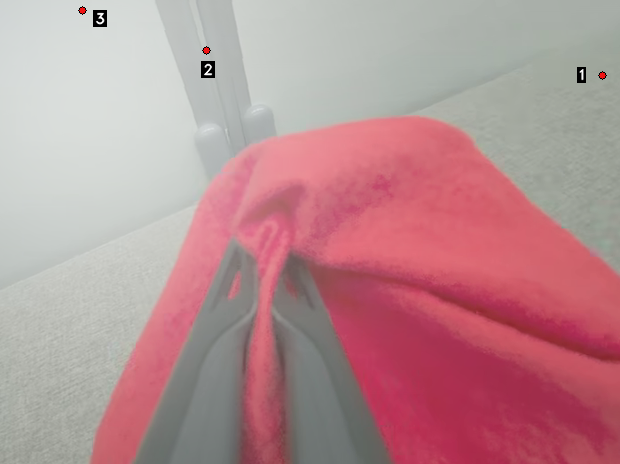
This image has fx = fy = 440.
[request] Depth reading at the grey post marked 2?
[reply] 454 mm.
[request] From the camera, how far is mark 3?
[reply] 374 mm.
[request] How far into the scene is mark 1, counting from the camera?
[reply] 334 mm.
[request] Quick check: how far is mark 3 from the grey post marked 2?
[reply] 130 mm.
